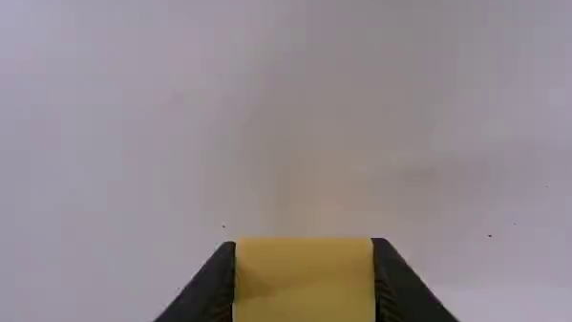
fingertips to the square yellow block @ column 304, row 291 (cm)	1.2
